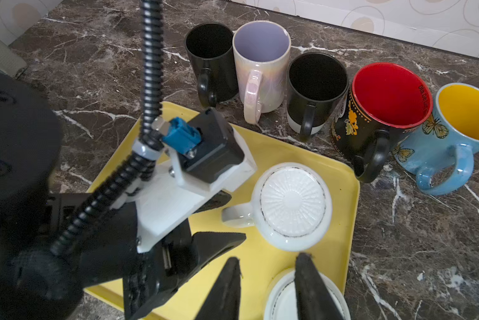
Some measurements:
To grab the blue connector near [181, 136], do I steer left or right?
left
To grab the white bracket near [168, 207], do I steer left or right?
left
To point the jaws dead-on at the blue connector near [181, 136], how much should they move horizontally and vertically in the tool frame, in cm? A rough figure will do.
4 left, 4 up
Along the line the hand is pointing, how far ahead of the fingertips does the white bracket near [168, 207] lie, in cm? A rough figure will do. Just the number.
4
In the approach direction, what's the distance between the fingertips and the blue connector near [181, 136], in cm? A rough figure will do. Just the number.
4
